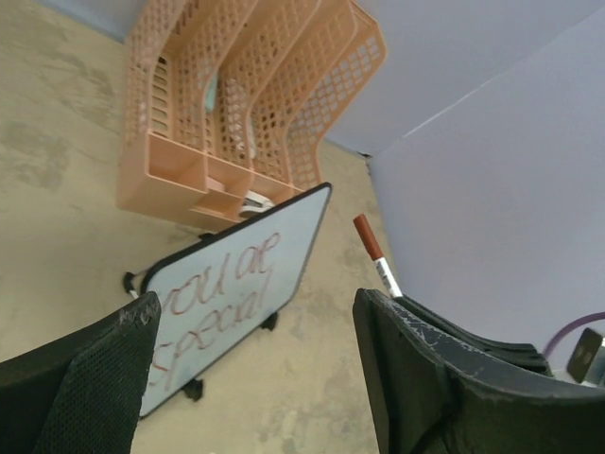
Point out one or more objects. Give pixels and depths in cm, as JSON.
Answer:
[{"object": "board", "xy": [256, 304], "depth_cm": 51.6}]

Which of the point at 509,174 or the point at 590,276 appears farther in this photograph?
the point at 509,174

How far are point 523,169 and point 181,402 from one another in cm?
77.2

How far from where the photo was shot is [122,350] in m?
0.107

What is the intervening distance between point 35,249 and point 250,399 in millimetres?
323

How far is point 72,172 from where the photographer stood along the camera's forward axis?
1.609ft

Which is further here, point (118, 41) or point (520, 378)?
point (118, 41)

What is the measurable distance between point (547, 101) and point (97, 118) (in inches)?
32.94

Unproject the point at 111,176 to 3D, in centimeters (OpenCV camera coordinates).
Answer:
(-25.4, -6.7, 52.7)

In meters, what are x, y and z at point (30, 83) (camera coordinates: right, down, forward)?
(-0.345, -0.182, 0.499)

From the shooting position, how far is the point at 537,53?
870 millimetres

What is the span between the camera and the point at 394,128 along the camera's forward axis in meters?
1.029

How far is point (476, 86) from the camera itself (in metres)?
0.943

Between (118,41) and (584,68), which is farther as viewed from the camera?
(584,68)

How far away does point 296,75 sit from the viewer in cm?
71.4

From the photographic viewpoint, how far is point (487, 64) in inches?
34.90

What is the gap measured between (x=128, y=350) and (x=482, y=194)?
902mm

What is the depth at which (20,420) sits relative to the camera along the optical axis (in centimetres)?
6.6
